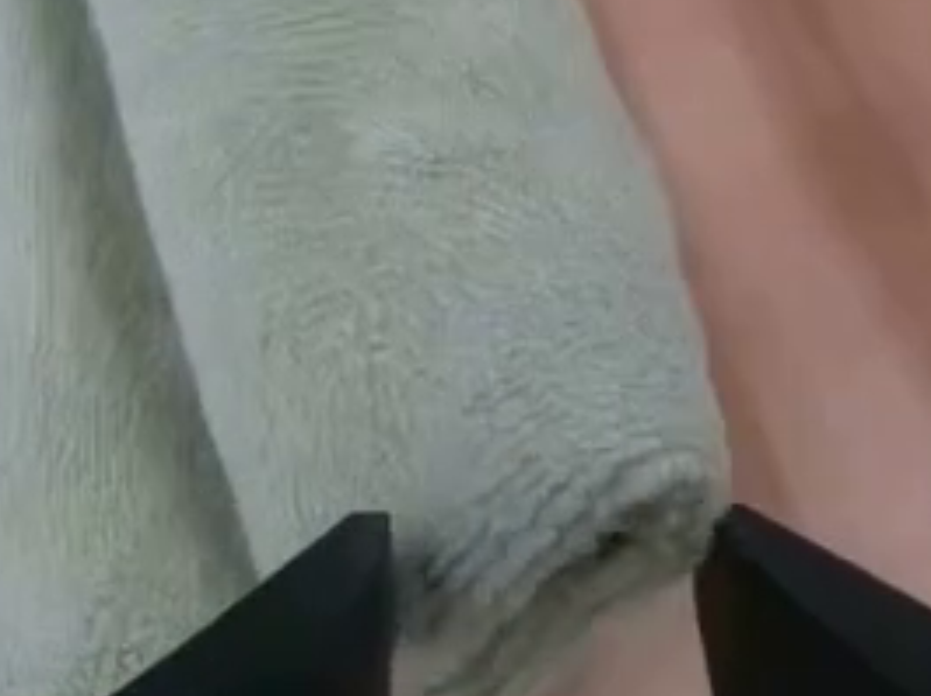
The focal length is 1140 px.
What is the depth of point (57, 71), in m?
0.182
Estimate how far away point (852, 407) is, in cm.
13.2
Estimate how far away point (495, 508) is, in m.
0.116
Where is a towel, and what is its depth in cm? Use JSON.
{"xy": [404, 204], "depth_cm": 13.8}
